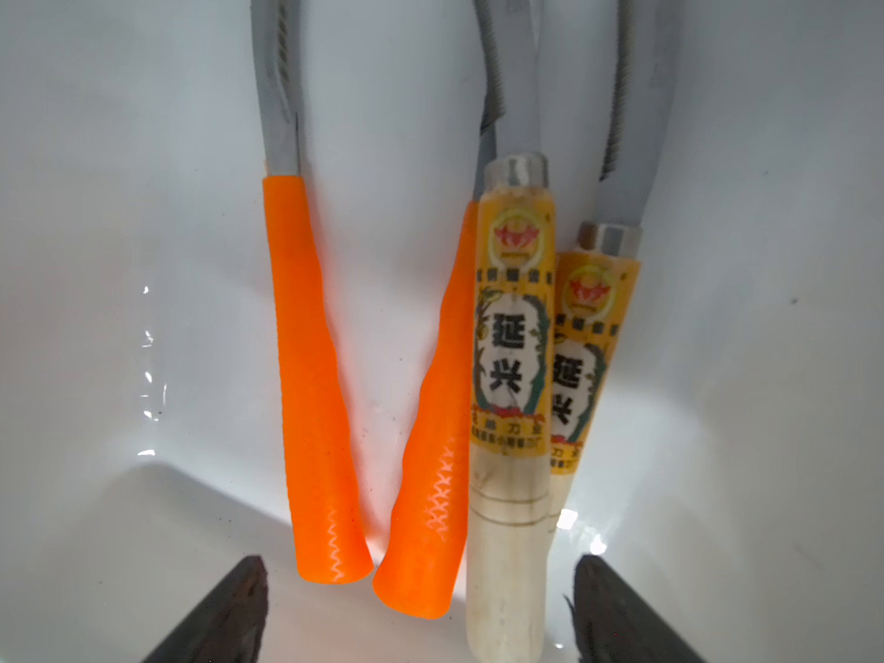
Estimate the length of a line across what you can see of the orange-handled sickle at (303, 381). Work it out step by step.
True span ≈ 13.7 cm
Edge pixels: (269, 176), (337, 583)
Span in pixels = √((337 − 269)² + (583 − 176)²) = 413 px
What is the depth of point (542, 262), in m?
0.095
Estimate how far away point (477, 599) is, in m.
0.113
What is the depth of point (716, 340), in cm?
12.4
